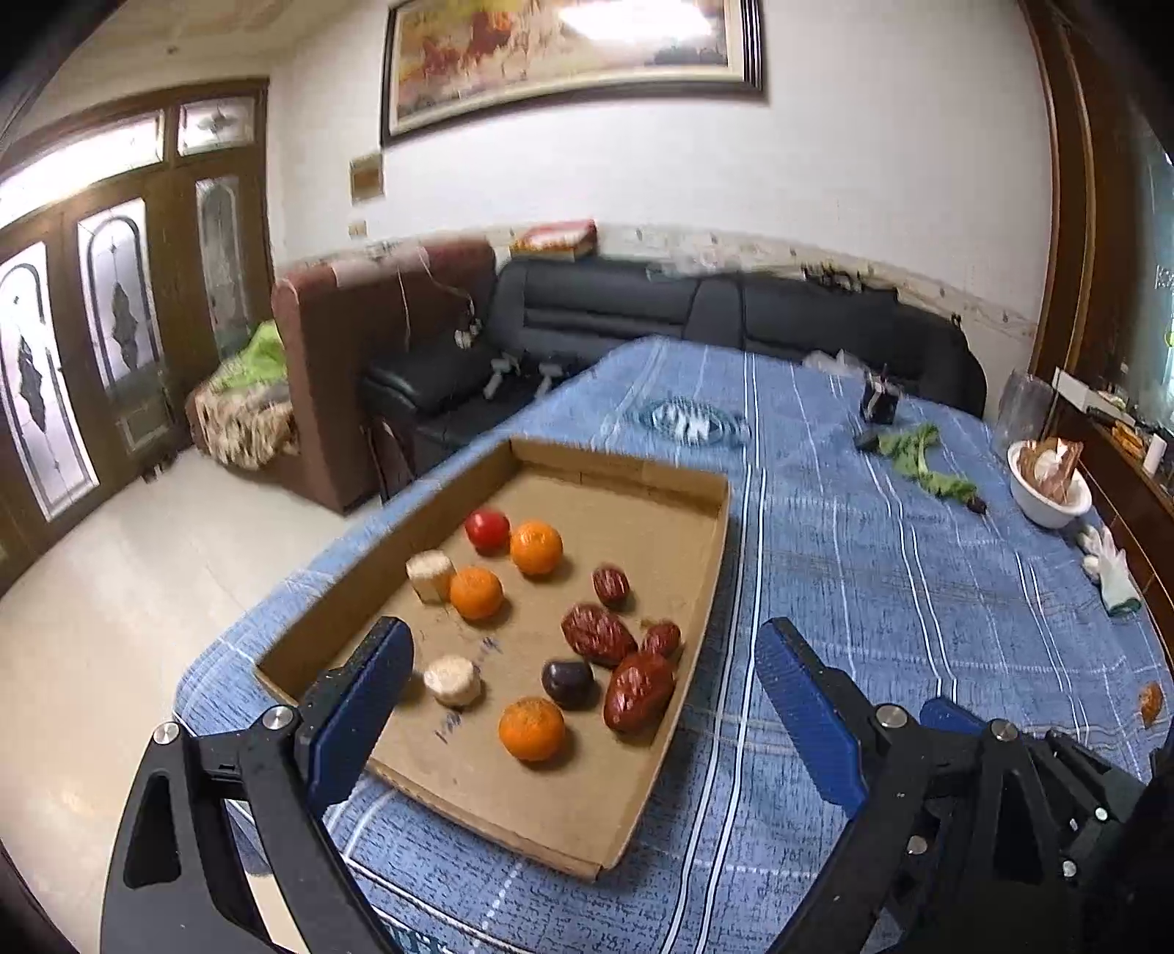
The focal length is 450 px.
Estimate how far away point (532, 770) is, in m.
0.19
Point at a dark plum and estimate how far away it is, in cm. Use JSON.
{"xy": [567, 681], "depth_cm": 21.3}
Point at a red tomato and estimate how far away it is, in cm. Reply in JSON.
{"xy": [486, 530], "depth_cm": 31.3}
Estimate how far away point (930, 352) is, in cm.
108.6
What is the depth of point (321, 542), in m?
1.46
